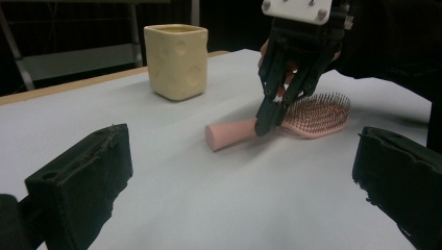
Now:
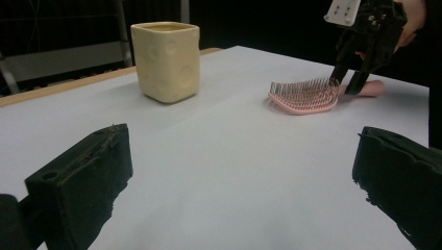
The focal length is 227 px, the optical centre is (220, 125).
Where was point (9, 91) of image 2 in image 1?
[26, 88]
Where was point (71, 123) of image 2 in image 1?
[86, 116]
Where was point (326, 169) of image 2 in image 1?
[324, 164]
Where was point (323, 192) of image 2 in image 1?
[319, 184]
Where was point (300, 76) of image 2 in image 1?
hidden
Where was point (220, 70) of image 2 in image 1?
[227, 71]
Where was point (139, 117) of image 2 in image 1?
[149, 112]
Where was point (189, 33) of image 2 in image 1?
[197, 35]
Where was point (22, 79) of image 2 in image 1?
[38, 78]
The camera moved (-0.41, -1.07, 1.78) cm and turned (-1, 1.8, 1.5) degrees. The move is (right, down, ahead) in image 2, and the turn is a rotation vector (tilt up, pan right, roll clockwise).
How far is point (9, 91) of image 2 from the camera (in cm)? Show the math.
Same point in image 1: (26, 88)
Lens distortion: small
With the camera's turn undone = (26, 88) rotated by (1, -1.8, -1.5) degrees = (12, 88)
Parallax in x = 12 - 9 = 3 px, too small to triangulate
Depth by eye ≈ 133.9 cm
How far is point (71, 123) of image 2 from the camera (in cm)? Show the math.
Same point in image 1: (86, 116)
Lens distortion: small
With the camera's turn undone = (86, 116) rotated by (1, -1.8, -1.5) degrees = (76, 115)
Parallax in y = 115 - 123 = -8 px, too small to triangulate
Depth by eye ≈ 30.2 cm
